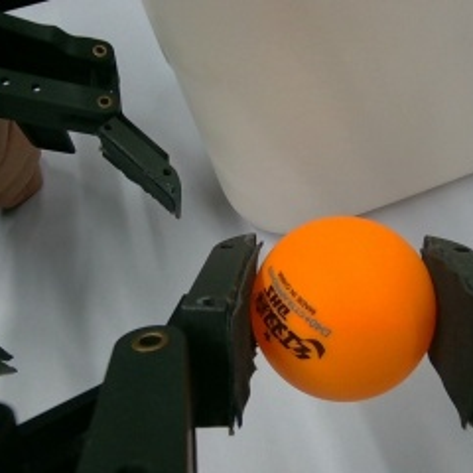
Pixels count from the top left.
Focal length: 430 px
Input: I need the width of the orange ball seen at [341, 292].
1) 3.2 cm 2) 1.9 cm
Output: 1
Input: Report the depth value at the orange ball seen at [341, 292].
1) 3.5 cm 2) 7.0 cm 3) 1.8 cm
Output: 2
